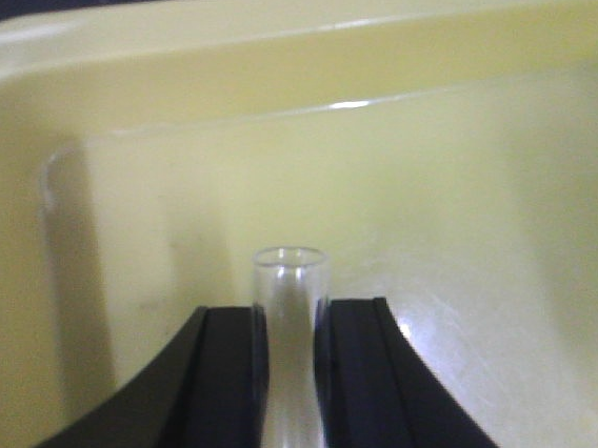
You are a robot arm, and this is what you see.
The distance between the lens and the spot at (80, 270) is 5.9 in.
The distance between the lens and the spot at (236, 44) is 5.5 in.
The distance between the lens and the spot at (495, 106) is 6.9 in.
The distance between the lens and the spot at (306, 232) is 6.3 in.
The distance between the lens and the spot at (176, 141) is 6.2 in.
